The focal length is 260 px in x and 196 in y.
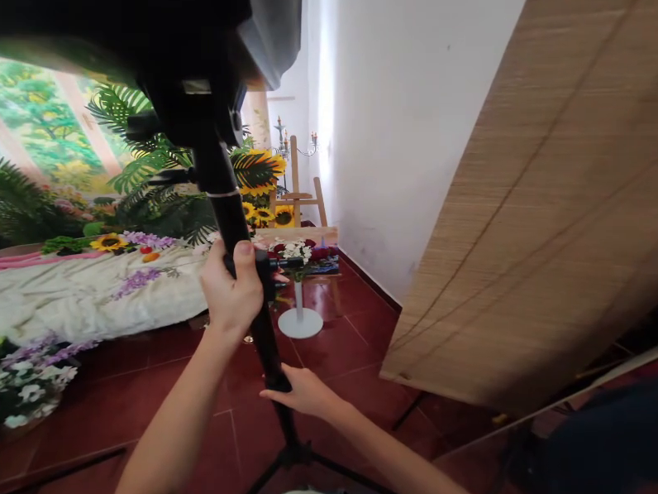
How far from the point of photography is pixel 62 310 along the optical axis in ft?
4.131

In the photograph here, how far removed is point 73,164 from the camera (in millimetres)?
1638

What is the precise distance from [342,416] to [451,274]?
53.7cm

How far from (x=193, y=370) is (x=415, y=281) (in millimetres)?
669

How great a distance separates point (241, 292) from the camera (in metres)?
0.224

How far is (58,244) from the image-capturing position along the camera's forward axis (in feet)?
5.186

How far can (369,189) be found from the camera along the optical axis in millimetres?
1737

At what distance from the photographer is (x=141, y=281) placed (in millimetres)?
1187

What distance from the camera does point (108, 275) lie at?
5.021 feet

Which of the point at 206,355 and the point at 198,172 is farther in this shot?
the point at 206,355

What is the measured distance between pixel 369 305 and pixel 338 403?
1.501 metres

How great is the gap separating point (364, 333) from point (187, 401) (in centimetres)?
165.6

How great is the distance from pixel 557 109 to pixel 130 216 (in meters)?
1.590

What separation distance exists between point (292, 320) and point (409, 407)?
2.584ft

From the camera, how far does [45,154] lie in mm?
1511

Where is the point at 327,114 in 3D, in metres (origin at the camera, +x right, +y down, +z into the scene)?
(-0.019, -1.235, 1.858)

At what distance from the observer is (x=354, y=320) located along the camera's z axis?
1.720 meters

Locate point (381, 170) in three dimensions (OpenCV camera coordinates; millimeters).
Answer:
(320, -628, 1694)

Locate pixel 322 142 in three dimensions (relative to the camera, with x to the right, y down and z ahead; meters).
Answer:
(-0.059, -1.093, 2.089)
